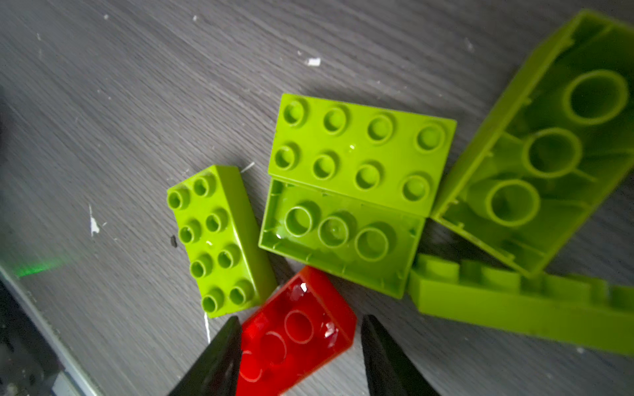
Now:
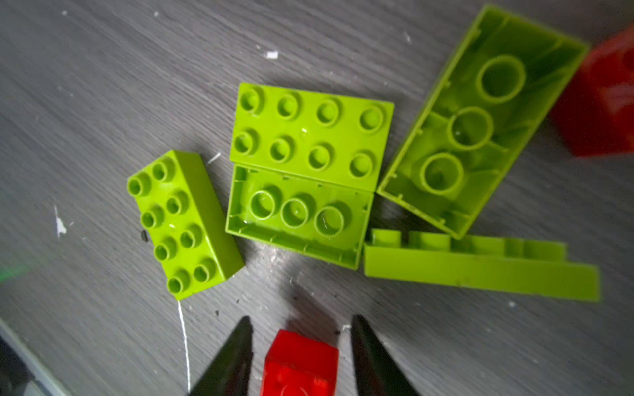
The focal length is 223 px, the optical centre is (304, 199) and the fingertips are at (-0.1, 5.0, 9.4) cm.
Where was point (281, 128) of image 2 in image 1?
[326, 143]
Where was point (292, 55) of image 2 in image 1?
[336, 62]
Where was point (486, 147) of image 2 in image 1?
[571, 175]
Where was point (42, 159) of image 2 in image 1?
[80, 160]
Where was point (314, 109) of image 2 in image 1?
[365, 124]
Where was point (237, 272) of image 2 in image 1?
[272, 293]
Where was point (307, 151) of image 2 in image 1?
[354, 169]
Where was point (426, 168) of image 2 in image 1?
[493, 196]
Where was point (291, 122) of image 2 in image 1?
[338, 137]
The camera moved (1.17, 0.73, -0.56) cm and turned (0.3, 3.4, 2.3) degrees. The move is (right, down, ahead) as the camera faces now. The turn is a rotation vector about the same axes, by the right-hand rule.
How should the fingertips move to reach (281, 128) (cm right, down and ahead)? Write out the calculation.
Same point in image 1: (326, 143)
Lens distortion: small
Without the rotation = (326, 143) rotated by (-0.3, -3.4, -2.3) degrees = (310, 144)
Disparity in x = 310 − 281 = 29 px
Pixels from centre = 310 − 304 = 6 px
Depth = (focal length × move right − pixels from centre × move ahead) / disparity = (223 × 1.17 − 6 × (-0.56)) / 29 = (260.91 − (-3.36)) / 29 = 264.27 / 29 = 9.1 cm
Right of the camera ≈ -0.9 cm
Down from the camera ≈ -2.7 cm
Offset = (right, down, depth) − fingertips = (-0.9, -2.7, 9.1) − (-0.1, 5.0, 9.4) = (-0.8, -7.7, -0.3) cm
Would the fingertips close on that exact spot? no
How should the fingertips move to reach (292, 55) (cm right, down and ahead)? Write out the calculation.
Same point in image 1: (336, 62)
Lens distortion: small
Without the rotation = (336, 62) rotated by (-0.3, -3.4, -2.3) degrees = (317, 64)
Disparity in x = 317 − 292 = 25 px
Pixels from centre = 317 − 304 = 13 px
Depth = (focal length × move right − pixels from centre × move ahead) / disparity = (223 × 1.17 − 13 × (-0.56)) / 25 = (260.91 − (-7.28)) / 25 = 268.19 / 25 = 10.7 cm
Right of the camera ≈ -0.5 cm
Down from the camera ≈ -6.5 cm
Offset = (right, down, depth) − fingertips = (-0.5, -6.5, 10.7) − (-0.1, 5.0, 9.4) = (-0.4, -11.5, 1.3) cm
Would the fingertips close on that exact spot? no
